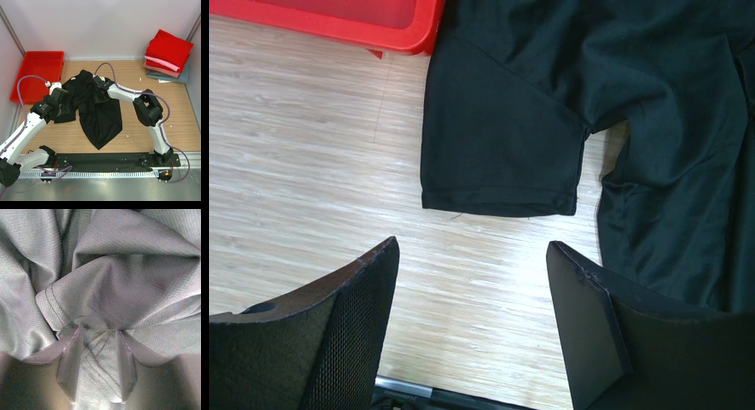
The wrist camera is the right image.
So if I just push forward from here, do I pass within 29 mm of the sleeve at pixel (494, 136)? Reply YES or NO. NO.
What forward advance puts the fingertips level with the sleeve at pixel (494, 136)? 152 mm.
